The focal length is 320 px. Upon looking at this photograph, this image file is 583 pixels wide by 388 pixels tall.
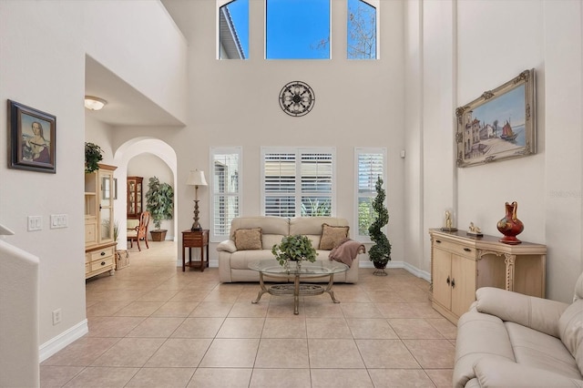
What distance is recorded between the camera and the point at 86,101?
4410 millimetres

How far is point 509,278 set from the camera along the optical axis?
2754mm

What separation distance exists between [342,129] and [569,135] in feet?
12.9

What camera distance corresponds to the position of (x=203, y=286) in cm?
486

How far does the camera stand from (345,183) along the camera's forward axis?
618 cm

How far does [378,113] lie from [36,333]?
19.4 ft

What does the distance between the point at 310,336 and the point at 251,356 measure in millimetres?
644

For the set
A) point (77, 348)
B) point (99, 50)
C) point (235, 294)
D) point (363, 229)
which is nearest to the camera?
point (77, 348)

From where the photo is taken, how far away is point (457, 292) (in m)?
3.34

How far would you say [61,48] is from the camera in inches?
111

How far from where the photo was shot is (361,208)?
20.2 ft

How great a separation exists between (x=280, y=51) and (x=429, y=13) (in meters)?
2.73

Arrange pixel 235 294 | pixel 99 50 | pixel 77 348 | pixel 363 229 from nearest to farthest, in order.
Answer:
pixel 77 348 → pixel 99 50 → pixel 235 294 → pixel 363 229

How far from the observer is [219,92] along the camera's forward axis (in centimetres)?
621

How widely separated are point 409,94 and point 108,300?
588 cm

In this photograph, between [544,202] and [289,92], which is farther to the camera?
[289,92]

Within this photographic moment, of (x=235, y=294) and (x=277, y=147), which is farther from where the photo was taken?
(x=277, y=147)

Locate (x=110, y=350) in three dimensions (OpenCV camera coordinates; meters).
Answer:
(-1.59, 1.37, 2.81)

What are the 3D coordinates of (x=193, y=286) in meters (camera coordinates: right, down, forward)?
(-1.48, 1.40, 4.85)

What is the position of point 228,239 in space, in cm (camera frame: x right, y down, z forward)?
(-122, 87, 614)

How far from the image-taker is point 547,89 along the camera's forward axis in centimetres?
276

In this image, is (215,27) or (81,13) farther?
(215,27)

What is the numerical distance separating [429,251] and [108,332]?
4.51 m
